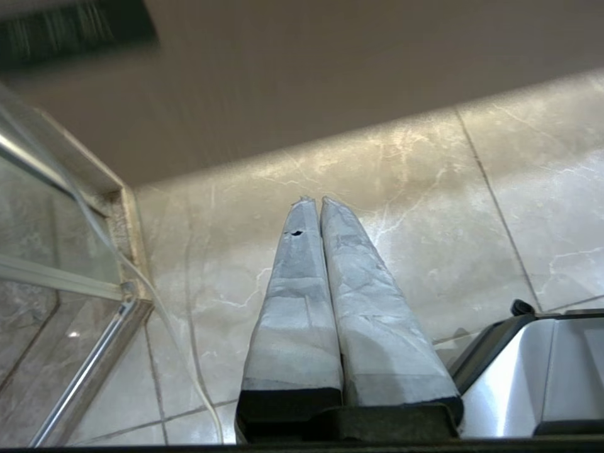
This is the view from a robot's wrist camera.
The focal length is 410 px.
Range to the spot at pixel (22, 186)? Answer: 15.6 inches
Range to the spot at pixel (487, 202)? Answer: 26.7 inches
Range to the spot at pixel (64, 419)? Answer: 21.1 inches
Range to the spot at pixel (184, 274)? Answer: 24.8 inches
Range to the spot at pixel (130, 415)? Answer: 22.4 inches
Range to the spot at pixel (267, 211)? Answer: 26.2 inches
